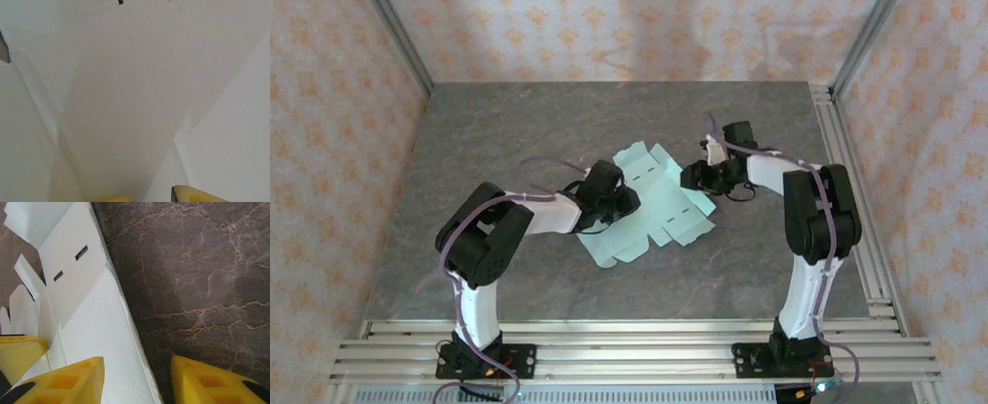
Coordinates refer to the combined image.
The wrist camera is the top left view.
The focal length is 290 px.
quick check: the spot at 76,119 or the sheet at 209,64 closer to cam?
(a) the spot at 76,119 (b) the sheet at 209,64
a
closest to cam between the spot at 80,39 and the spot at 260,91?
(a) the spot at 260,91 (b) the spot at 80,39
b
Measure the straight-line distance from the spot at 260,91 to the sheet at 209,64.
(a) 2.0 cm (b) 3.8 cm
b
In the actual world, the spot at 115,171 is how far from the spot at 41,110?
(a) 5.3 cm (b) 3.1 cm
b
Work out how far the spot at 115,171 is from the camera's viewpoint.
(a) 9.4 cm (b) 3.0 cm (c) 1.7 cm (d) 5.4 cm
a
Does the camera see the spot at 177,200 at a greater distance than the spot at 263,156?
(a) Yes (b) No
b
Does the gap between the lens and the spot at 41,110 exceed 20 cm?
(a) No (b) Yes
a
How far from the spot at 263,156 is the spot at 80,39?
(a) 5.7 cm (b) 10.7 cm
b
